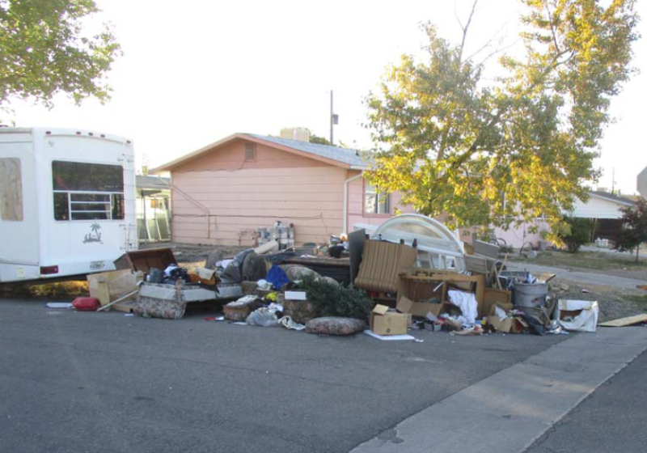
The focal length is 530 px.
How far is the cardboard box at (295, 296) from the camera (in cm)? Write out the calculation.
Edge pixels: (284, 295), (306, 296)
Real span ≈ 35.2 cm
Apparent span = √((306 − 284)² + (296 − 295)²) = 22 px
Depth = focal length × real span ÷ apparent span = 530 × 35.2 ÷ 22 = 848.0 cm
